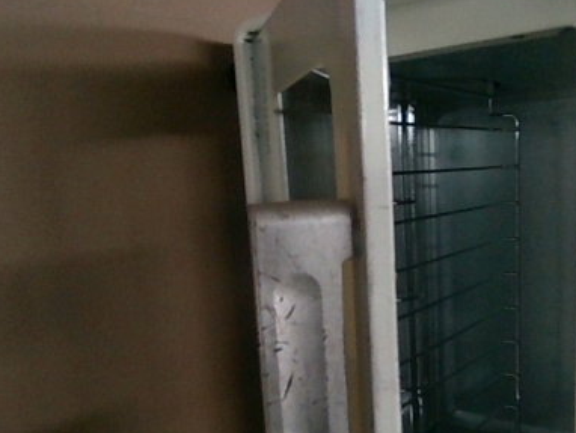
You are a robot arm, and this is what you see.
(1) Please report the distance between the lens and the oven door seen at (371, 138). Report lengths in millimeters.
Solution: 129 millimeters or so.
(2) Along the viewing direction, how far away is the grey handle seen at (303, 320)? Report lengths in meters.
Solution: Estimated at 0.147 meters.
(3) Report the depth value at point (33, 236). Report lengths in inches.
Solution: That's 10.0 inches.
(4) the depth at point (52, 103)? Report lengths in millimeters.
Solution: It's roughly 261 millimeters from the lens.
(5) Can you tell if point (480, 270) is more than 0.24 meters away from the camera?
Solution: Yes
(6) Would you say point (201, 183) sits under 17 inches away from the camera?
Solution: Yes
